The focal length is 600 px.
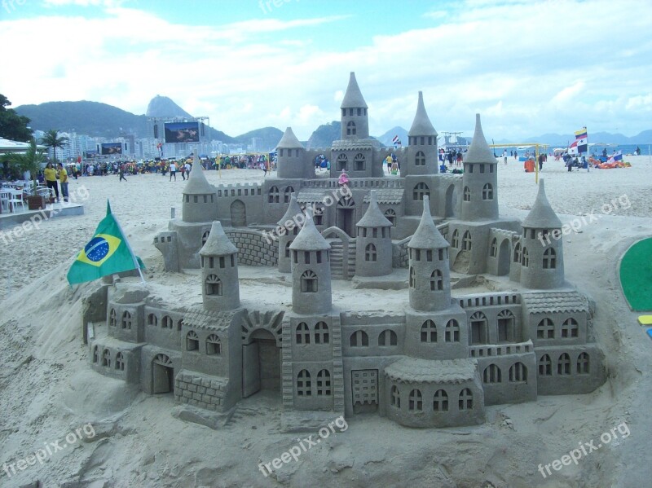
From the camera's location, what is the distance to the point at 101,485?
19859mm

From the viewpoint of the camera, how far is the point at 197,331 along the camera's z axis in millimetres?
21609

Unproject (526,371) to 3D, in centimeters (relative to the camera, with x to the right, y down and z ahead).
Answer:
(720, 456, 2141)

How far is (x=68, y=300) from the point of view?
29.6m

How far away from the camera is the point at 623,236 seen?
26.8m

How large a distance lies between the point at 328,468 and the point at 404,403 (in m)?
3.32

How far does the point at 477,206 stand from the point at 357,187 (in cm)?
677

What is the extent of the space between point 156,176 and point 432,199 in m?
44.8

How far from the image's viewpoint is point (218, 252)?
70.8 ft

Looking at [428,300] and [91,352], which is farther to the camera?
[91,352]

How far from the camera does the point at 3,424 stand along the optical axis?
937 inches

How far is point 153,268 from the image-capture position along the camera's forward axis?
2927 centimetres

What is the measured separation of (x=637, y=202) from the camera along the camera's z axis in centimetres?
3541

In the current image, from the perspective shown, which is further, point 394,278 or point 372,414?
point 394,278

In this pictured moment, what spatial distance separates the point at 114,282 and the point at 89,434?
7.41 m

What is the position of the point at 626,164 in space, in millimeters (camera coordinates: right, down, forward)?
(29817, -7849, 59312)

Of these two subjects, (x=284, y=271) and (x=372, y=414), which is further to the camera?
(x=284, y=271)

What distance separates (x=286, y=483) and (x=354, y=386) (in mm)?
3979

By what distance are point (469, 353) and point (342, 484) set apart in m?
6.27

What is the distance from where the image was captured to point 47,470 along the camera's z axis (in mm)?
20844

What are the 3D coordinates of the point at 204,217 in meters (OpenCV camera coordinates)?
(-5.99, -1.32, 29.39)
